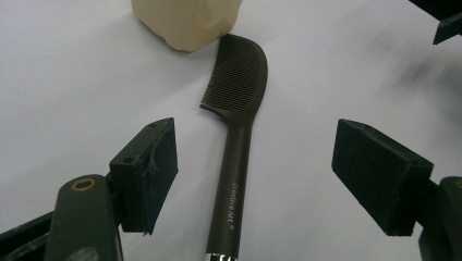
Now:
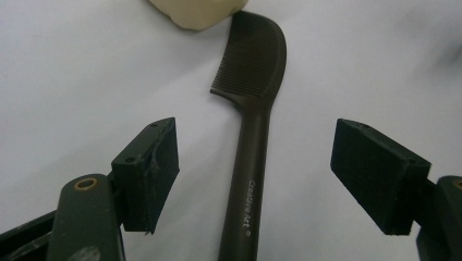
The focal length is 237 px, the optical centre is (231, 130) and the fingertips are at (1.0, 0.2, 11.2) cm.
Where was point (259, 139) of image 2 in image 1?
[242, 148]
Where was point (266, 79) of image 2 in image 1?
[249, 96]
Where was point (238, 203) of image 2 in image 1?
[223, 203]
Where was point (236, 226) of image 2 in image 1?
[222, 222]
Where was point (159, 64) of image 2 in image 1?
[154, 82]
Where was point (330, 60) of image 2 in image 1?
[307, 78]
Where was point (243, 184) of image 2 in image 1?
[228, 186]
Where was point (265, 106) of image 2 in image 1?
[248, 119]
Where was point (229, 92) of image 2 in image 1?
[216, 107]
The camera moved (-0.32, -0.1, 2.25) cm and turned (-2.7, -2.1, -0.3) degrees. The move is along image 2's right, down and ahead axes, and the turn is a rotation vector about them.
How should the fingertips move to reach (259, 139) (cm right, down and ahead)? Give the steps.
In image 1: (242, 148)
Lens distortion: small
Corrected for the turn = (242, 148) rotated by (2.7, 2.1, 0.3) degrees = (251, 137)
Shift in x = 251 - 259 = -8 px, too small to triangulate
Depth ≈ 14.9 cm
Right of the camera = (x - centre x) * depth / focal length = (259 - 231) * 14.9 / 237 = 1.8 cm
Down from the camera = (y - centre y) * depth / focal length = (139 - 130) * 14.9 / 237 = 0.6 cm
From the fingertips = (right, down, depth) - fingertips = (1.8, 0.6, 14.9) - (1.0, 0.2, 11.2) = (0.8, 0.4, 3.7) cm
Between the fingers? no
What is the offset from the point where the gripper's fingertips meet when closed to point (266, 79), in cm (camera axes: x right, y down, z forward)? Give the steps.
In image 1: (249, 96)
Lens distortion: small
Corrected for the turn = (249, 96) rotated by (2.7, 2.1, 0.3) degrees = (258, 84)
Shift in x = 258 - 266 = -8 px, too small to triangulate
Depth ≈ 18.3 cm
Right of the camera = (x - centre x) * depth / focal length = (266 - 231) * 18.3 / 237 = 2.7 cm
Down from the camera = (y - centre y) * depth / focal length = (79 - 130) * 18.3 / 237 = -3.9 cm
From the fingertips = (right, down, depth) - fingertips = (2.7, -3.9, 18.3) - (1.0, 0.2, 11.2) = (1.7, -4.1, 7.1) cm
Between the fingers? no
